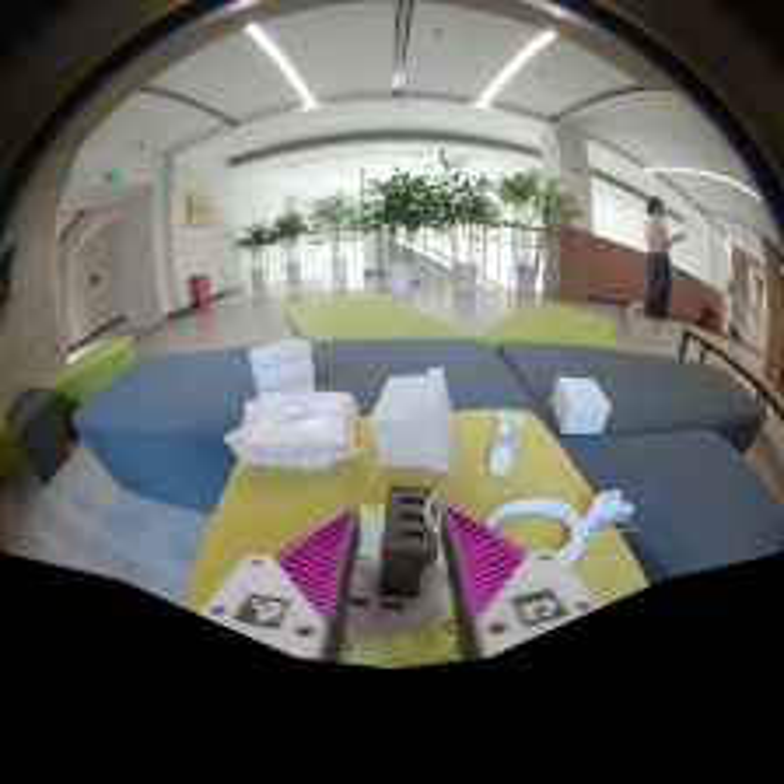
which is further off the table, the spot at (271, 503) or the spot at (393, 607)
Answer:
The spot at (393, 607).
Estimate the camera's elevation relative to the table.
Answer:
Approx. 0.236 metres.
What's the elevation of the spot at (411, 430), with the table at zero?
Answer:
Approx. 0.054 metres.
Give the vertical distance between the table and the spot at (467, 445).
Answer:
Approx. 0.000 metres.
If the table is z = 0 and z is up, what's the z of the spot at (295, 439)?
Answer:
Approx. 0.039 metres.
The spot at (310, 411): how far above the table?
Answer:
Approx. 0.042 metres.
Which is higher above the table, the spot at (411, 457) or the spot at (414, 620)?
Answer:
The spot at (414, 620).
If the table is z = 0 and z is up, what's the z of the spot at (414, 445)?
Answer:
Approx. 0.035 metres.
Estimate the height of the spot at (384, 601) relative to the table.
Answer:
Approx. 0.051 metres.
